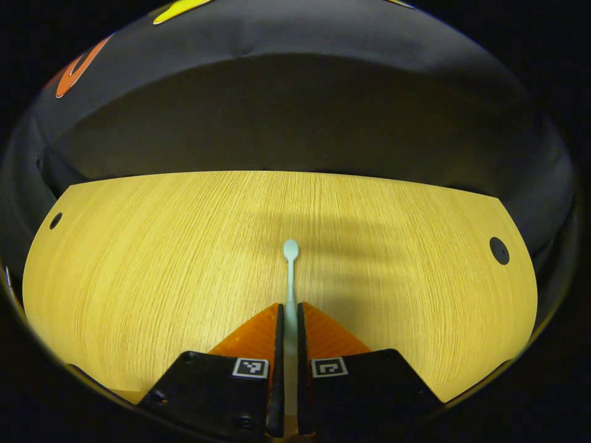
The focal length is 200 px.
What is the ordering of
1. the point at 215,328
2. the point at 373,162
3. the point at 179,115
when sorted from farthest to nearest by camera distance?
the point at 373,162 > the point at 179,115 > the point at 215,328

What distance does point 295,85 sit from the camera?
0.488 ft

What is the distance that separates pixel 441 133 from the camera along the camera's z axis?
0.563ft

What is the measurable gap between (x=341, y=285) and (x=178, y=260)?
6.57 inches

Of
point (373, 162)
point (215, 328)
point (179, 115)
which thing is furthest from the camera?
point (373, 162)

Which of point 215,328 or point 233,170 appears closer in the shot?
point 215,328

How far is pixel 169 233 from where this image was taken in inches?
7.85

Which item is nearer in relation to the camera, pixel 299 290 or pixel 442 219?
pixel 299 290

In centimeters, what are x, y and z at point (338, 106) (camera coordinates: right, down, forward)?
(4.5, -13.6, 17.0)

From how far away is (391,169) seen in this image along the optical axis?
0.803 feet

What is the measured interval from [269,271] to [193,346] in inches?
4.35

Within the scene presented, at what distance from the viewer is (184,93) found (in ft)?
0.469

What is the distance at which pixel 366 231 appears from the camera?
202mm

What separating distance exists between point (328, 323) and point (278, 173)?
0.220m

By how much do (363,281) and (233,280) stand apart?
12.0cm

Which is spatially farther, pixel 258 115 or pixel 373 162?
pixel 373 162

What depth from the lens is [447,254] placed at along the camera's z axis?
181 mm

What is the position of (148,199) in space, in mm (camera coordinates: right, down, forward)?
(-222, -40, 237)

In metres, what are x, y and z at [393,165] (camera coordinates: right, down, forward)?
(0.134, -0.088, 0.237)

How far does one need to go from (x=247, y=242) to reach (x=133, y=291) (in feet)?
0.496

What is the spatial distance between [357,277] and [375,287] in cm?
2.1

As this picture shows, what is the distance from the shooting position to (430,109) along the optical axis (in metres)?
0.147

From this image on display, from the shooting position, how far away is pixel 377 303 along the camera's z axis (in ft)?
0.497
